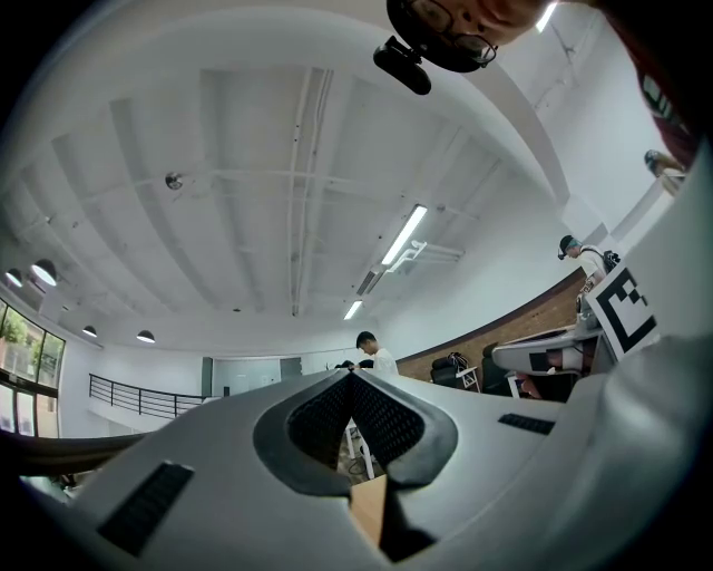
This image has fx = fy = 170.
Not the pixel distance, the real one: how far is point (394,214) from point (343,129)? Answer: My estimate is 142 cm.
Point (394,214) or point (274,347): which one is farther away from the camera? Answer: Point (274,347), it's more distant.
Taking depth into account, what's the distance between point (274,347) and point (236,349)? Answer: It comes to 104 cm.
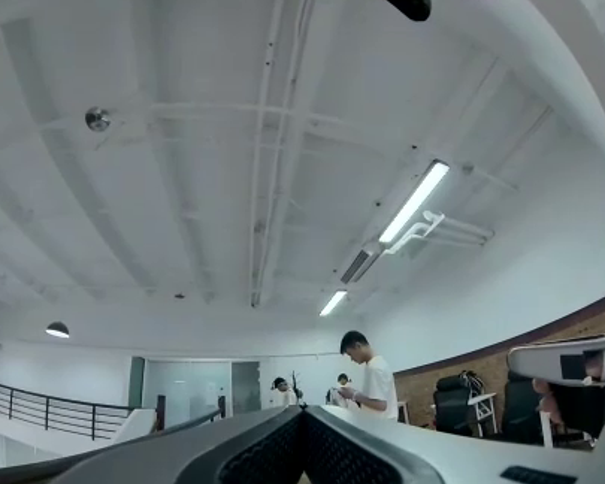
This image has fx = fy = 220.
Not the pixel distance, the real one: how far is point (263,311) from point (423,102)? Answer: My estimate is 453 cm.
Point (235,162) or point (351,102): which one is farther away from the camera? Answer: Point (235,162), it's more distant.
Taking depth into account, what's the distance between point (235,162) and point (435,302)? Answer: It comes to 341 cm.
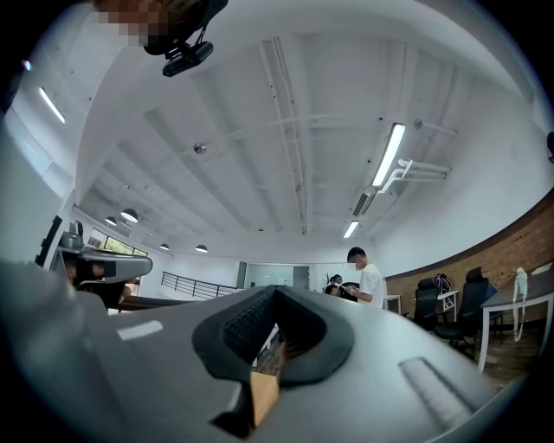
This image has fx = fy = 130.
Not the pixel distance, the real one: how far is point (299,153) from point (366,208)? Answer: My estimate is 173 cm.
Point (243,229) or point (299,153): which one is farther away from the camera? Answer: Point (243,229), it's more distant.
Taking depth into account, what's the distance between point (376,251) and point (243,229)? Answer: It comes to 529 cm.
